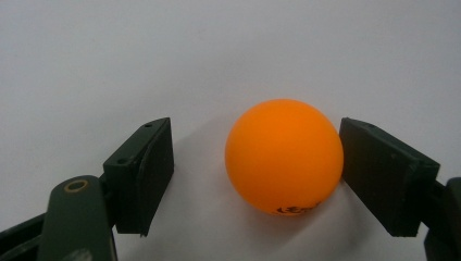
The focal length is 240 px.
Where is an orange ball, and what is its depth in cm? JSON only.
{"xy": [284, 147], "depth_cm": 6.9}
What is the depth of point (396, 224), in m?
0.066
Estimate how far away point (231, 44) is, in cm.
13.8
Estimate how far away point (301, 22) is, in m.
0.145
